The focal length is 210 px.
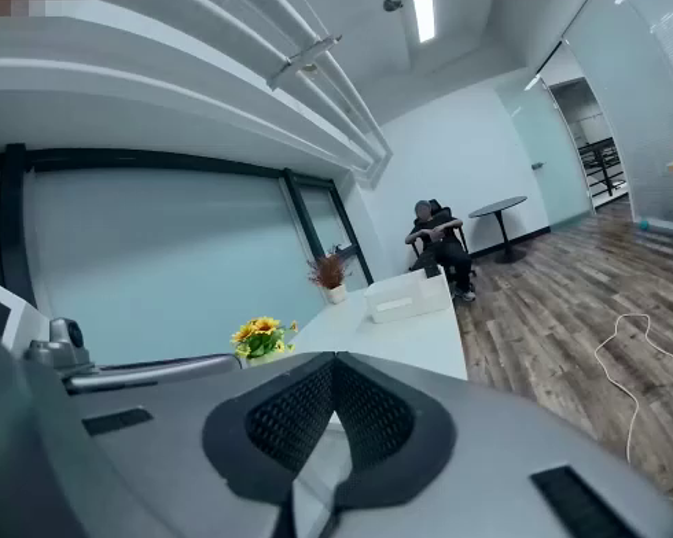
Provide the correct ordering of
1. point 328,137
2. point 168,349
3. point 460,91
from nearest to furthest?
point 168,349 < point 328,137 < point 460,91

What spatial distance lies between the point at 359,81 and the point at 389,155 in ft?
4.363

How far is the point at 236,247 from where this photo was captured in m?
1.182

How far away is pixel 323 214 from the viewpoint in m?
2.191

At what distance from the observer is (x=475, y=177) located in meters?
2.536

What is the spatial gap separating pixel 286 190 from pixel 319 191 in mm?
678

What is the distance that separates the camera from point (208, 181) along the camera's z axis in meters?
1.082

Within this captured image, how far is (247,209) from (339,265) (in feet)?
2.581

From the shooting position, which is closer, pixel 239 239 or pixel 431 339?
pixel 431 339

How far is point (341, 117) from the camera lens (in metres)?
1.504

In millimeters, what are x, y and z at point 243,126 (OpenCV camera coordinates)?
(-501, -750, 905)

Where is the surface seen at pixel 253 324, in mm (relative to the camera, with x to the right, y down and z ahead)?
(-252, 171, 600)

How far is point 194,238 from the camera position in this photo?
960 millimetres

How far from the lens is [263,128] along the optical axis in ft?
3.442

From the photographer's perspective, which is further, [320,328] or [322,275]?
[322,275]

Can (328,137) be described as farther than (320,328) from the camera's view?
Yes

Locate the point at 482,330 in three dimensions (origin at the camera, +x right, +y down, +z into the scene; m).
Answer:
(1.177, 0.514, 1.449)

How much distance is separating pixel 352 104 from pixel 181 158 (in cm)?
132.6

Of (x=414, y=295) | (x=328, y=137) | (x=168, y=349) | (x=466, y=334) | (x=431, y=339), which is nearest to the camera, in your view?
(x=431, y=339)

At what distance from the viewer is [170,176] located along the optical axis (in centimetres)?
88.2

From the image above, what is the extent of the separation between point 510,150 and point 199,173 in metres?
3.748

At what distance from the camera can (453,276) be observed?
2307mm

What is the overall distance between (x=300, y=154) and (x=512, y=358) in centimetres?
208.7
